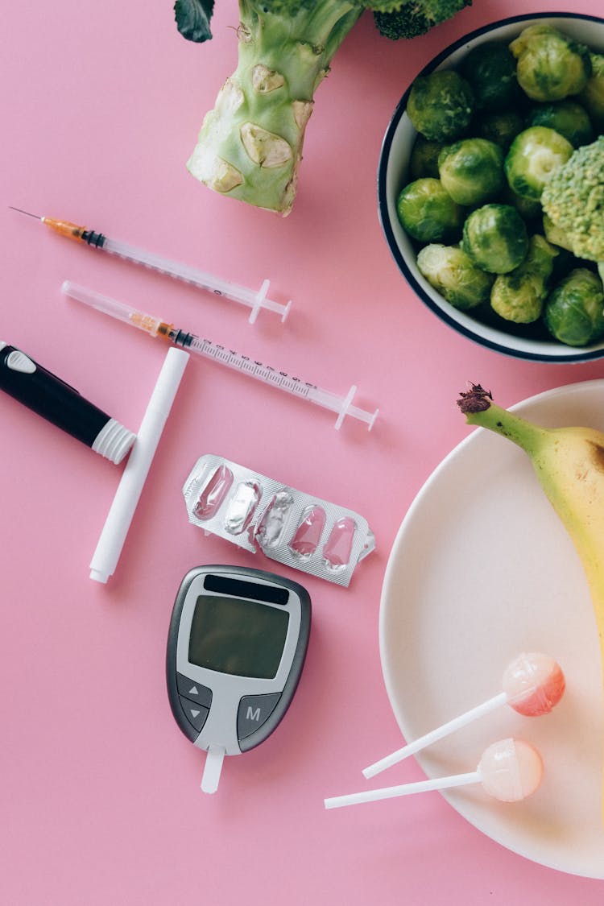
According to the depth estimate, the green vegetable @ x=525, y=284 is 412 mm from the camera.
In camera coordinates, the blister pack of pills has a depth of 472 mm.
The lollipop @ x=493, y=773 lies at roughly 439 mm from the camera.
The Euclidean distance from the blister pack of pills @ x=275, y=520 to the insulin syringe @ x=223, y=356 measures 71 mm.
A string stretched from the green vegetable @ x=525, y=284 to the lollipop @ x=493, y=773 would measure 186 mm.
